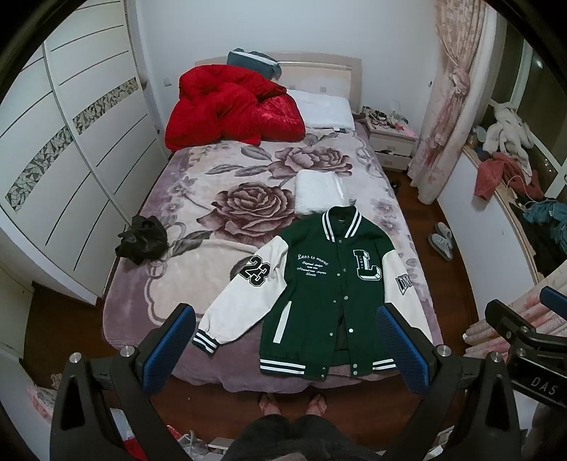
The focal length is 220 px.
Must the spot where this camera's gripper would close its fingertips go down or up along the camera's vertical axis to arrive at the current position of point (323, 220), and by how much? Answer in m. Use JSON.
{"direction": "up", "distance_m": 0.111}

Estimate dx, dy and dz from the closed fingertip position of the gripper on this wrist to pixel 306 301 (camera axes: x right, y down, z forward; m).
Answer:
(0.072, 0.177, 0.595)

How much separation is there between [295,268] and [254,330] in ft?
0.878

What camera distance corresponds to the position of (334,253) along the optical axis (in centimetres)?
83.1

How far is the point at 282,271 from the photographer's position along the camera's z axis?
0.775 m

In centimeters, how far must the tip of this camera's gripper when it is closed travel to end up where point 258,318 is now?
60.9

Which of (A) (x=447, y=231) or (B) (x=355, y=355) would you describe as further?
(A) (x=447, y=231)

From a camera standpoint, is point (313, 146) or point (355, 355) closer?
point (355, 355)

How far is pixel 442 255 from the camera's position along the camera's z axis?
135.1 cm

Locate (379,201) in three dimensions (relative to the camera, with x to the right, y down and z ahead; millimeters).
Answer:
(478, -195, 1023)

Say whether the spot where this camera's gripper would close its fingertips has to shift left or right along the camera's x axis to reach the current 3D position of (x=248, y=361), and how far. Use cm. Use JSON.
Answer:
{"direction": "left", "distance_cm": 11.8}

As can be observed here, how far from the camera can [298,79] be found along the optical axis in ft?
4.686

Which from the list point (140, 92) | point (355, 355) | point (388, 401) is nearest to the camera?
point (355, 355)

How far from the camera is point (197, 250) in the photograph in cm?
85.3

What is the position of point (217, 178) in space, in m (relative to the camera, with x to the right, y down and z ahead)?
(-0.370, -0.334, 1.109)

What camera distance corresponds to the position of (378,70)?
130.9 centimetres

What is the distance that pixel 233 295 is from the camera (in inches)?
29.15

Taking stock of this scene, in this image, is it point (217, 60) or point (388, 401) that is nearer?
point (388, 401)

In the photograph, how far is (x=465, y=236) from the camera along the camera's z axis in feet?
4.101

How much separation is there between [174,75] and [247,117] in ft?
3.510

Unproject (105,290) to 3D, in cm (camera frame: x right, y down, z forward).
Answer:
(-132.7, 37.9, 116.5)

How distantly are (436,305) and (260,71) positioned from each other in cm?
211.6

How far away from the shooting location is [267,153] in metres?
1.229

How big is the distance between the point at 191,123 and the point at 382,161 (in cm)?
162.7

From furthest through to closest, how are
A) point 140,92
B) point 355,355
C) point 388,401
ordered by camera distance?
point 140,92 > point 388,401 > point 355,355

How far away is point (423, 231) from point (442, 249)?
9.22 inches

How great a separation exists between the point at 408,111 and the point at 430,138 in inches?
21.75
